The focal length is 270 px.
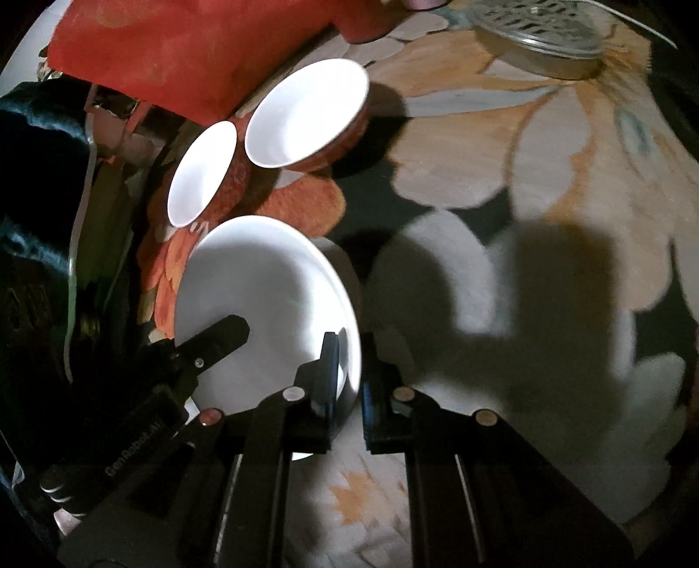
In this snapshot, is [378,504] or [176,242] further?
[176,242]

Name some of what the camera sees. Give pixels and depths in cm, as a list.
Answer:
- plate (258, 280): 14.0 cm

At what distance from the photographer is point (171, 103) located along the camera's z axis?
0.763 feet

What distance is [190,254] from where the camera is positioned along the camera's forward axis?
282mm

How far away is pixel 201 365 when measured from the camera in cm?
12.1

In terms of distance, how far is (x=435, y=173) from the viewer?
0.165 metres

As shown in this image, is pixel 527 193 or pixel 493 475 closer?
pixel 493 475

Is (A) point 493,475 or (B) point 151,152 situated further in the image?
(B) point 151,152

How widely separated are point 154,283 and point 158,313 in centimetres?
5.0

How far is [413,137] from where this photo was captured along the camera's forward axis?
0.176m

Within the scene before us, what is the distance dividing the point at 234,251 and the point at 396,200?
0.362 ft

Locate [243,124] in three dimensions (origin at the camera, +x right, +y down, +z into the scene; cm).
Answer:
(-12.8, -19.3, 28.0)

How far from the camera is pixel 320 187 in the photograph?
207 mm

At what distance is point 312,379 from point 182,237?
302mm

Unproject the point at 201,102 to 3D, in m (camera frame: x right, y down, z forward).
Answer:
(-0.185, -0.226, 0.255)

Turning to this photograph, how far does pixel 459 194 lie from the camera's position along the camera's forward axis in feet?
0.513

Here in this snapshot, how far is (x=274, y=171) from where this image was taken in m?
0.235

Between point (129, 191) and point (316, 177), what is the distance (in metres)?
0.463
